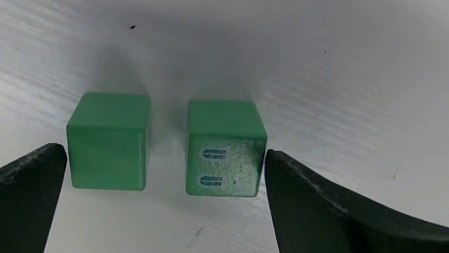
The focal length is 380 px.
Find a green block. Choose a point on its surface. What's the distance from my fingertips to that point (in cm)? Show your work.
Where the fingertips would meet: pixel (162, 155), depth: about 14.9 cm
Green block: pixel (107, 130), depth: about 14.2 cm
Ahead = object depth - fingertip depth = 14.2 - 14.9 = -0.7 cm
Right of the fingertips: about -2.0 cm
Down from the fingertips: about -1.0 cm
Distance = sqrt(ahead^2 + right^2 + down^2) = sqrt((-0.7)^2 + (-2.0)^2 + (-1.0)^2) = 2.3 cm
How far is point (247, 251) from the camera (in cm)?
20.8
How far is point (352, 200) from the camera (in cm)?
9.1
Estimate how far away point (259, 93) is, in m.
0.166
